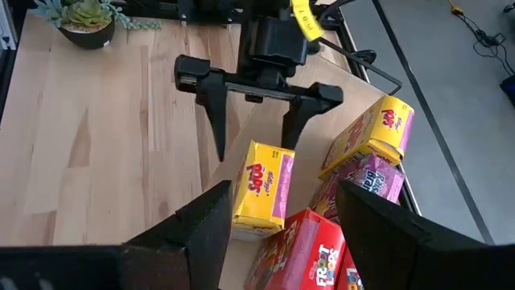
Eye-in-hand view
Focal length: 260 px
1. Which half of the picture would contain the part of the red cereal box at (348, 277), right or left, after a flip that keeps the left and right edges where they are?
right
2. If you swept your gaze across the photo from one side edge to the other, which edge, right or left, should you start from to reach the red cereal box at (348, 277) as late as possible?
left
